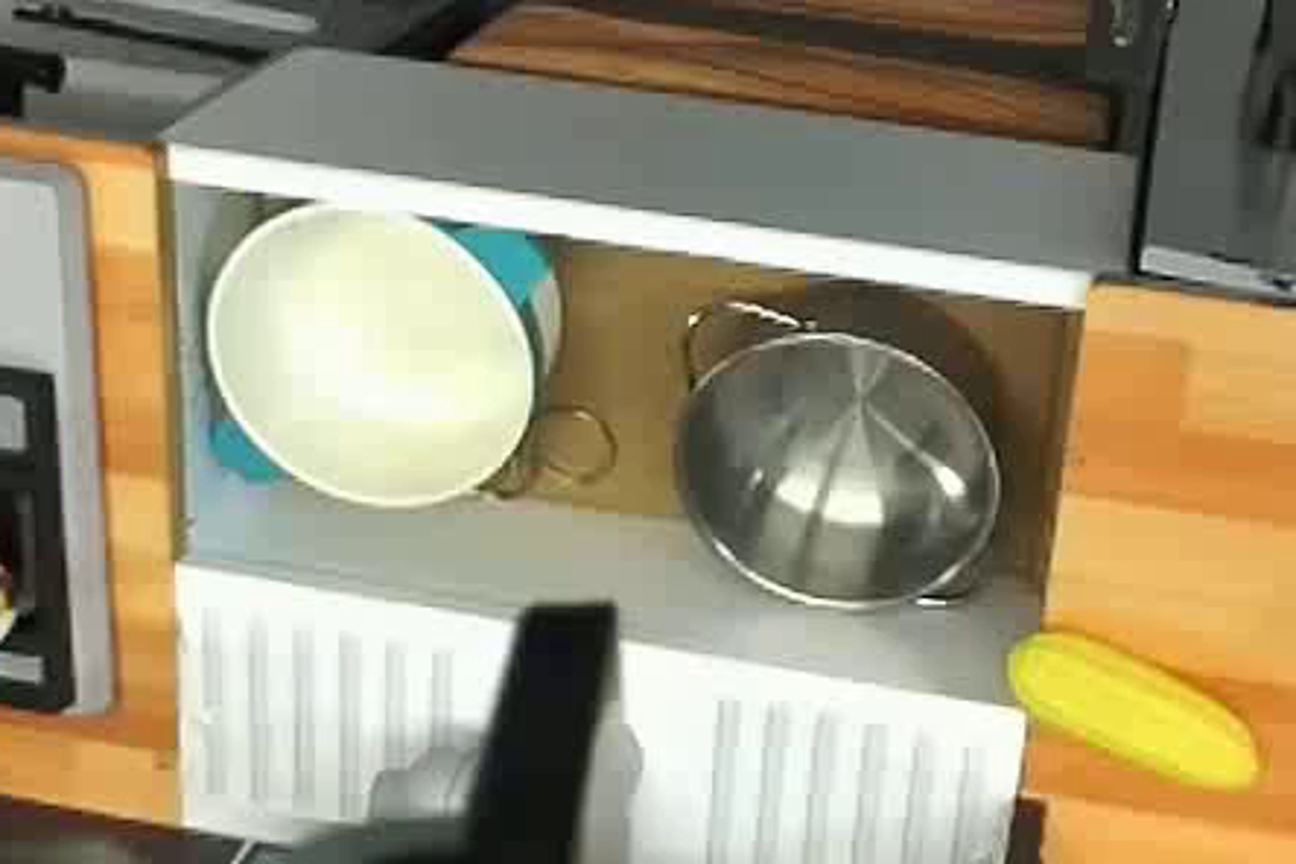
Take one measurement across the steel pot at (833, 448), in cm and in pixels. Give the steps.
Actual size ≈ 11.9 cm
Edges: (675, 448), (996, 448)
Size in the image = 996 − 675 = 321 px
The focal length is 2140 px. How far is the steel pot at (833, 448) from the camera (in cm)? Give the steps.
Distance from the camera = focal length × actual size / size in the image = 2140 × 11.9 / 321 = 79.3 cm
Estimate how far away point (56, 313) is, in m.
0.758
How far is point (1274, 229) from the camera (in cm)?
73.9
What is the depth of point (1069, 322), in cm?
79.1
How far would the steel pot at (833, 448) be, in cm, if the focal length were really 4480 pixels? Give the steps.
Distance from the camera = focal length × actual size / size in the image = 4480 × 11.9 / 321 = 166.1 cm
